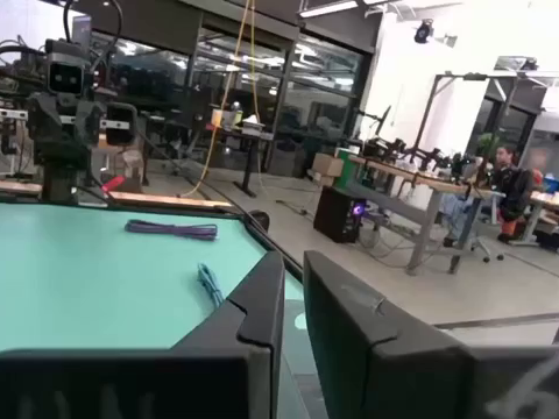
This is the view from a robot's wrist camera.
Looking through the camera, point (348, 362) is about 0.07 meters away.
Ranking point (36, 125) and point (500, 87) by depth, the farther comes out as point (500, 87).
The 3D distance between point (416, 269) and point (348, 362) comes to 3.69 meters.
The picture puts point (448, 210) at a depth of 3.66 meters.
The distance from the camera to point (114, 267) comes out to 0.52 meters.
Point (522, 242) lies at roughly 5.42 meters from the camera.
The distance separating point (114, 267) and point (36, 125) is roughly 0.22 meters.
